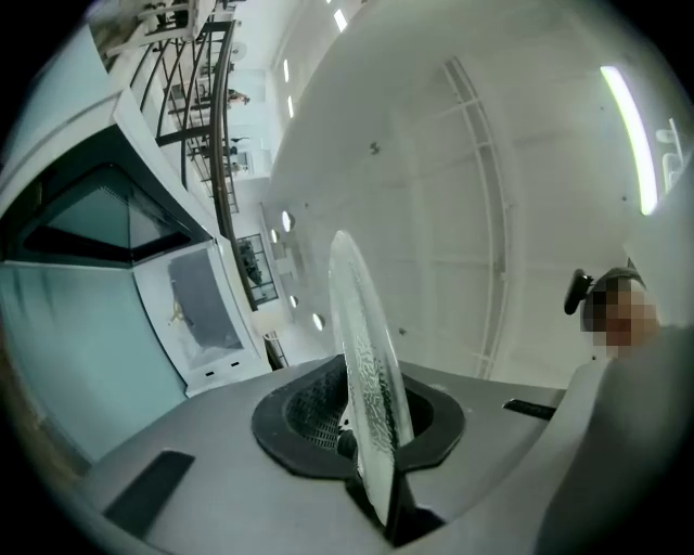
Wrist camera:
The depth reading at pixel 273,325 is 53 centimetres.
